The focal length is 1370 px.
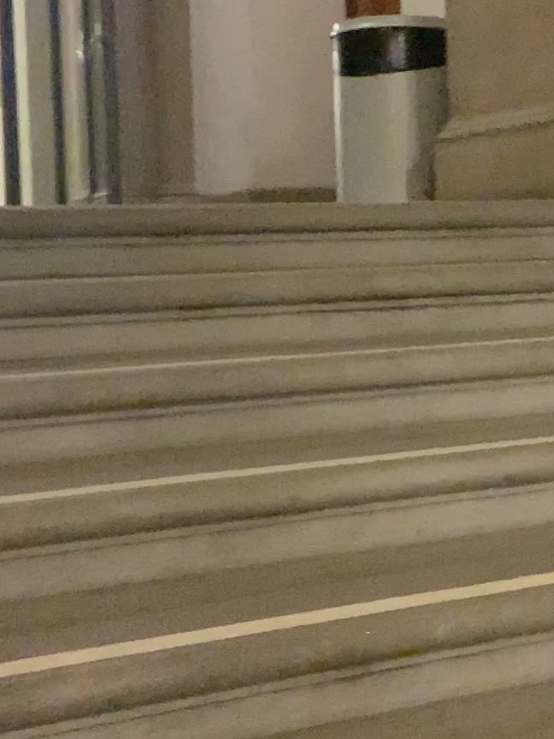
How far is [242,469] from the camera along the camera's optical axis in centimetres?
237

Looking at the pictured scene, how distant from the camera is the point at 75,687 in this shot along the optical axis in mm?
1844

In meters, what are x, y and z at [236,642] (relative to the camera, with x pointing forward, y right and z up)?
(1.93, -0.05, -0.38)

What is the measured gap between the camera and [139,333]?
2.74 m

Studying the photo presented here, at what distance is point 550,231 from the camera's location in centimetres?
340

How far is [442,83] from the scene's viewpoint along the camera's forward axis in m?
4.58

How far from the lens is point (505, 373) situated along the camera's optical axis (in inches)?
111

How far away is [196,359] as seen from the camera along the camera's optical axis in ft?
8.79

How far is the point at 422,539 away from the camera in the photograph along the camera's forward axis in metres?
2.27

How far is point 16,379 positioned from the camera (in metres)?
2.45
